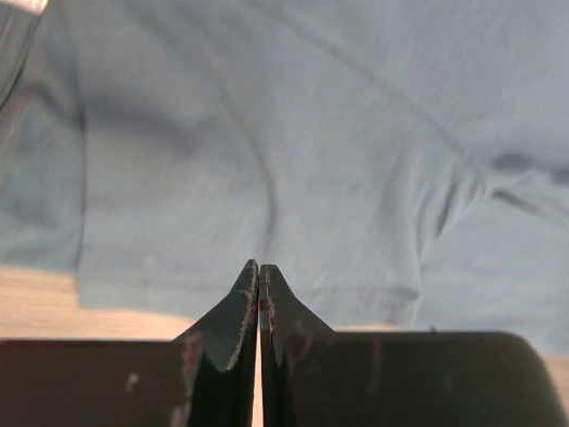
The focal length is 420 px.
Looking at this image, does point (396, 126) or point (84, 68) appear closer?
point (84, 68)

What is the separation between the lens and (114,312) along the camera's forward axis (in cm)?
22.9

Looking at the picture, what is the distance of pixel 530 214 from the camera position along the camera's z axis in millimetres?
265

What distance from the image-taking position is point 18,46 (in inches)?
6.47

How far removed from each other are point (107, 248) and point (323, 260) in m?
0.118

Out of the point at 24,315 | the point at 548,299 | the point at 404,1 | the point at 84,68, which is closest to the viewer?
the point at 84,68

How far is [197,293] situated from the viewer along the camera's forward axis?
0.772ft

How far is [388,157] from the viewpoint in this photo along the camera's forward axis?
22.5cm

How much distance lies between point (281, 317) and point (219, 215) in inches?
5.12

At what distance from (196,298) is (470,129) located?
0.177 meters

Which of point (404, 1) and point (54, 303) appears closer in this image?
point (404, 1)

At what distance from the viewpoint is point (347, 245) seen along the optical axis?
244 millimetres

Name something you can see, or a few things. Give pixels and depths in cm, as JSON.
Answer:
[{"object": "cloth", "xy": [249, 119], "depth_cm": 20.0}]

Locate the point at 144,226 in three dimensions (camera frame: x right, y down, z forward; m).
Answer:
(-0.070, 0.007, 0.209)

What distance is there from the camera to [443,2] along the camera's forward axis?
0.197m

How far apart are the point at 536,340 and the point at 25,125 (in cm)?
36.4

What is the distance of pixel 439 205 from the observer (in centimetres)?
24.6

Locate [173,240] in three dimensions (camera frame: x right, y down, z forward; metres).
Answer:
(-0.057, 0.014, 0.217)
